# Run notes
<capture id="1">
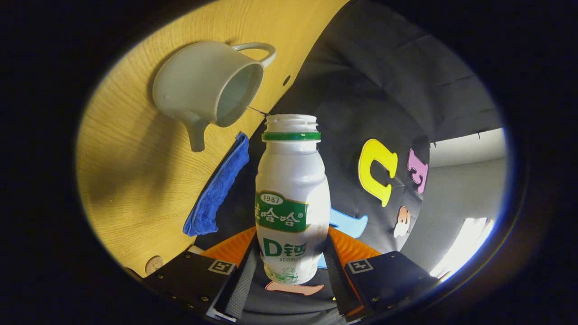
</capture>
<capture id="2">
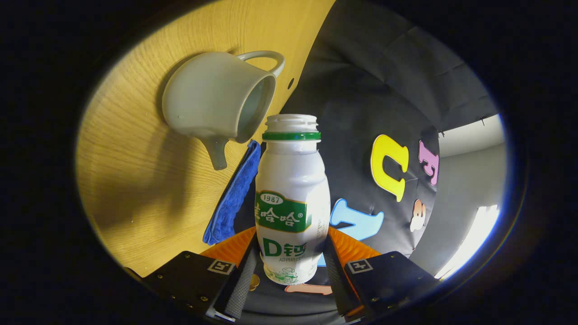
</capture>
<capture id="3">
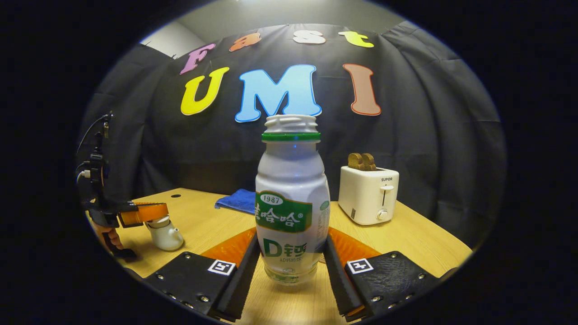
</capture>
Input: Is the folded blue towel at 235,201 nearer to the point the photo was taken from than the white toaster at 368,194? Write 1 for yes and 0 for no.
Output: 0
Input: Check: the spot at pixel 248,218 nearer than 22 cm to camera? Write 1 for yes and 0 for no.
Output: 0
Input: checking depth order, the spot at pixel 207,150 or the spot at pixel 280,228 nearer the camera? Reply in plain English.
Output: The nearer one is the spot at pixel 280,228.
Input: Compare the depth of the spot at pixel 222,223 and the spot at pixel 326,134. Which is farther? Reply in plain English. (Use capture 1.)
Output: My answer is the spot at pixel 326,134.
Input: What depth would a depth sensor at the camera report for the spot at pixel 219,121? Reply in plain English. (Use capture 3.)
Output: The depth is 57.1 cm.
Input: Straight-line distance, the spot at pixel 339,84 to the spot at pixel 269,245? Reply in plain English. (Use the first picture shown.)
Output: They're about 74.6 cm apart.
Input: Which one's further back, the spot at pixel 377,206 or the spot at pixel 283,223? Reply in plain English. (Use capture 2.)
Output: It's the spot at pixel 377,206.
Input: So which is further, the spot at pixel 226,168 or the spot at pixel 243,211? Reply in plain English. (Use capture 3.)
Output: Probably the spot at pixel 226,168.
